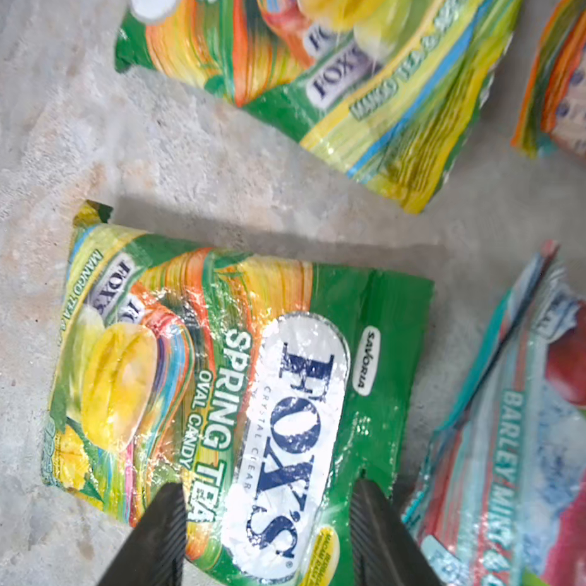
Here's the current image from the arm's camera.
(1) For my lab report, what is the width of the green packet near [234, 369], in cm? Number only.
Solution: 14.3
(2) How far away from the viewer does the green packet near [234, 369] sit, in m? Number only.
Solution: 0.154
